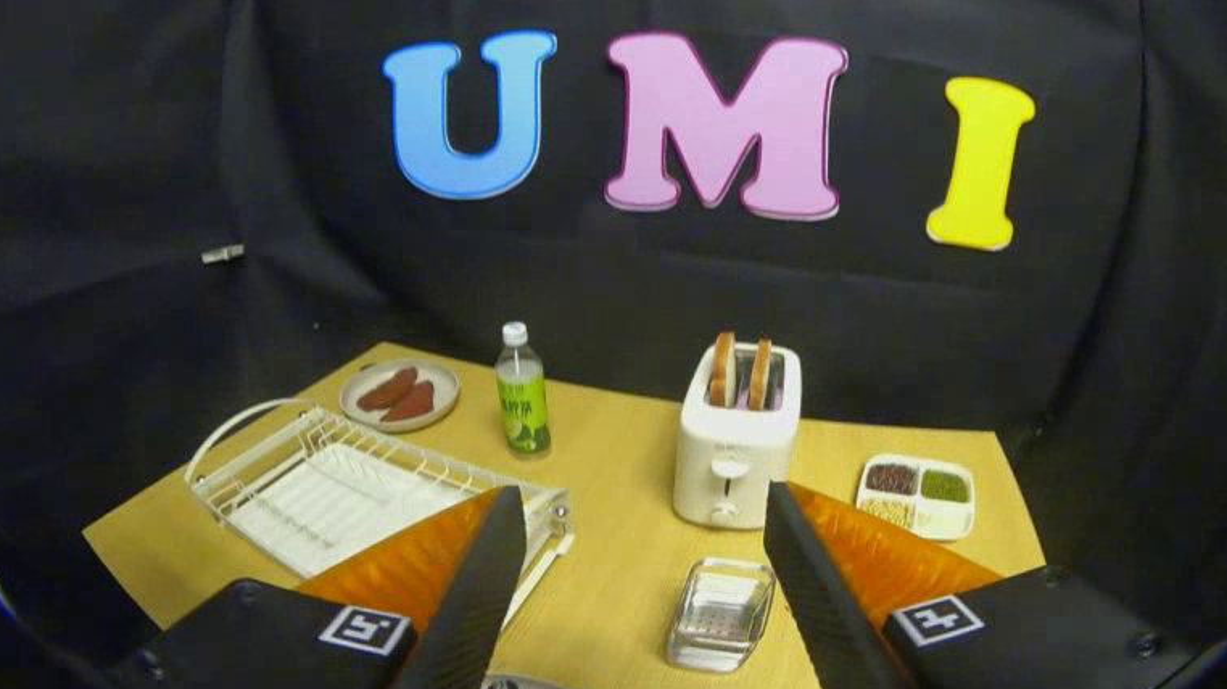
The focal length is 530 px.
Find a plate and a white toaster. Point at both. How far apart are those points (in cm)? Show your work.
Plate: pixel (372, 375), depth ≈ 79.6 cm
White toaster: pixel (731, 443), depth ≈ 48.1 cm
Gap across the image ≈ 54.4 cm
Depth gap = 79.6 − 48.1 = 31.5 cm
Straight-line distance = √(gap across the image² + depth gap²) = √(54.4² + 31.5²) = 62.9 cm
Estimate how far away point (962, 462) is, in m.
0.605
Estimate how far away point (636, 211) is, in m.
0.791
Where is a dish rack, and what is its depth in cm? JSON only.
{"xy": [330, 483], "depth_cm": 54.0}
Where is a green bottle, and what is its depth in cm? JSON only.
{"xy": [524, 379], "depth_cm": 60.7}
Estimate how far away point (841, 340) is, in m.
0.808
